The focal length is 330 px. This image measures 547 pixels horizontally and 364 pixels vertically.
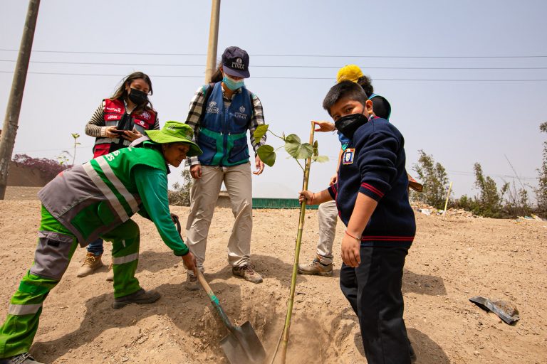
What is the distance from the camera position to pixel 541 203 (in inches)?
384

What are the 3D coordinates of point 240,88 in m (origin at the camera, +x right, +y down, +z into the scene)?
(-0.33, -0.93, 3.31)

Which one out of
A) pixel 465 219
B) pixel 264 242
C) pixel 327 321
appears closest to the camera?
pixel 327 321

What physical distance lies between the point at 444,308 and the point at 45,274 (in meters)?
3.13

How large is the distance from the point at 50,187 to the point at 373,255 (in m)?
2.29

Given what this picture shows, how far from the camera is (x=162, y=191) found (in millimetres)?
2428

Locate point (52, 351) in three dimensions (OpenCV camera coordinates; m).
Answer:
(-1.58, 1.22, 2.38)

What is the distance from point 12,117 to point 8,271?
4.33 m

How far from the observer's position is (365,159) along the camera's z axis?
1.76 metres

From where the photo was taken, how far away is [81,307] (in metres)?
2.88

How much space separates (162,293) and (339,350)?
5.45 feet

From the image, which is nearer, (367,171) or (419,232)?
(367,171)

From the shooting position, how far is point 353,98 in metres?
2.01

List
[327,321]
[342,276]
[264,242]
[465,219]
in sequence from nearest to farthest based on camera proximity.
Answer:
[342,276], [327,321], [264,242], [465,219]

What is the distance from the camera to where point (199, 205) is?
10.4 feet

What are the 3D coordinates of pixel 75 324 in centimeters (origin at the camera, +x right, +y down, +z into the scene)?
(-158, 114, 265)

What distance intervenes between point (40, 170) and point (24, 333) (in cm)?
1429

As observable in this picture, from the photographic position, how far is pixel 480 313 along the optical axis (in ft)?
9.25

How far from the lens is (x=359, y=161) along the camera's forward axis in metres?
1.84

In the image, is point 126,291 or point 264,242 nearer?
point 126,291

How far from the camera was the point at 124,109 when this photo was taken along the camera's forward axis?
337cm

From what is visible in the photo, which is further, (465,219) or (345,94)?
(465,219)

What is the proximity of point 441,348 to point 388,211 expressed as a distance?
1.30m
